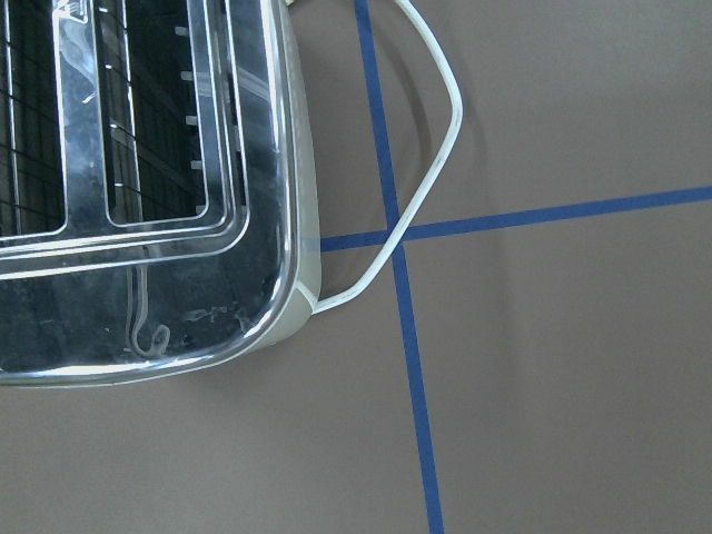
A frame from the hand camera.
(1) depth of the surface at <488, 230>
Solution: Roughly 37 cm from the viewpoint.
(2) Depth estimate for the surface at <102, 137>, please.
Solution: 19 cm.
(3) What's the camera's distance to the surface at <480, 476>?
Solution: 36 cm.
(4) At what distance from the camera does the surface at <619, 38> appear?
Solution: The depth is 39 cm.
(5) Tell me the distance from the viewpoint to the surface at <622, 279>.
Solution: 37 cm or so.
